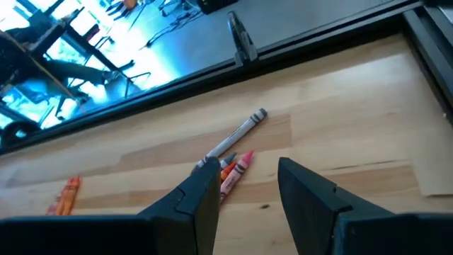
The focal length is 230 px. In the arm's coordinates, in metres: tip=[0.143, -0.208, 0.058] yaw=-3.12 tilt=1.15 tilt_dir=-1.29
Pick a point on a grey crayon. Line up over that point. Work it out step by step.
Grey crayon: at (237, 134)
Going straight down, the gripper lands at: (299, 214)
Error right in the picture ≈ -0.041 m
Error up in the picture ≈ 0.080 m
Picture right, in the arm's axes = (cos(yaw), sin(yaw)) = (cos(-3.12), sin(-3.12)) = (-1.000, -0.022)
Picture up, in the arm's axes = (-sin(yaw), cos(yaw)) = (0.022, -1.000)
Move = error right × picture right + error up × picture up = -0.041 × (-1.000, -0.022) + 0.080 × (0.022, -1.000) = (0.043, -0.079) m
New position = tip + move = (0.143, -0.208) + (0.043, -0.079) = (0.186, -0.287) m
Length of the move = √(0.043² + (-0.079)²) = 0.090 m
Lined up to begin with (within 0.02 m)? 0.090 ≥ 0.02, so no
